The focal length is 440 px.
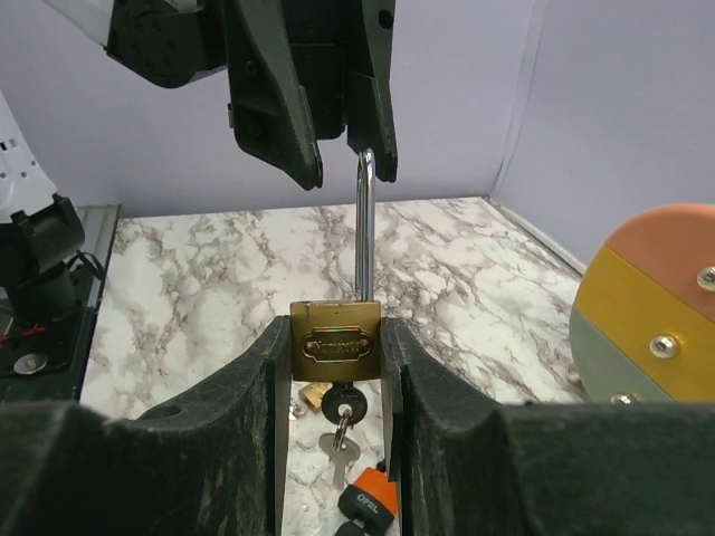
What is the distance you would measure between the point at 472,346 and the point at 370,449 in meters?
0.202

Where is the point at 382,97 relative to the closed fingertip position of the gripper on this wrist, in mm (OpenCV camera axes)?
(17, -94, 44)

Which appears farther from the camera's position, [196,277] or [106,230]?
[106,230]

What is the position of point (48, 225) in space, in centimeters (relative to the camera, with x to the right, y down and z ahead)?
(-32.1, -4.7, 44.9)

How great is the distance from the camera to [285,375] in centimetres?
12.7

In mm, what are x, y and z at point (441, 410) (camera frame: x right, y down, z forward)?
(13, 23, 72)

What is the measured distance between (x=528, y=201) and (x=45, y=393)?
2.722 ft

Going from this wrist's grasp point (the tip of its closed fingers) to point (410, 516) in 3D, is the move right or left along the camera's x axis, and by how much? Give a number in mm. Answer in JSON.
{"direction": "right", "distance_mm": 18}

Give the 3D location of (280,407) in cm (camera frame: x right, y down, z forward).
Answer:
(-2.2, 3.8, 12.1)

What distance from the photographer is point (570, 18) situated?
0.726 meters

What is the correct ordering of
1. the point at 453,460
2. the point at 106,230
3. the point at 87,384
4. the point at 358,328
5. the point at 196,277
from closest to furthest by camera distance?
the point at 453,460
the point at 358,328
the point at 87,384
the point at 196,277
the point at 106,230

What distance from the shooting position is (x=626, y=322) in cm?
42.1

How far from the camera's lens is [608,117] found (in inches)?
26.73

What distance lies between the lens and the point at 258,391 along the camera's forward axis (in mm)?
94

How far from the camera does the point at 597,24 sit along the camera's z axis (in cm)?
67.9

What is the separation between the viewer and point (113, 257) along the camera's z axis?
2.096 ft

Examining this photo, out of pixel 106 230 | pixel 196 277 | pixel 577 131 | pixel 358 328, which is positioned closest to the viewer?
pixel 358 328

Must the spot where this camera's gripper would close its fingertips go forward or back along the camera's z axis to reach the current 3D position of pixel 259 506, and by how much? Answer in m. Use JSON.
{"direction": "back", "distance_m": 0.054}

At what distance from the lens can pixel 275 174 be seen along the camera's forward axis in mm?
812

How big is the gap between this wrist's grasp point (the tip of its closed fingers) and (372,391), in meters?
0.352

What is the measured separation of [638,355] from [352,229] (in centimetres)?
48.2

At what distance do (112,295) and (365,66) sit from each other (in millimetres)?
509

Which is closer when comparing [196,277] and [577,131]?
[196,277]

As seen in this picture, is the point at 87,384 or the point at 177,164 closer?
the point at 87,384

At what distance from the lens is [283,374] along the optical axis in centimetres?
12.5

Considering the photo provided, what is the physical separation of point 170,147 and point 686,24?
763 millimetres

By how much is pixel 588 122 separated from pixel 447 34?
28.3cm
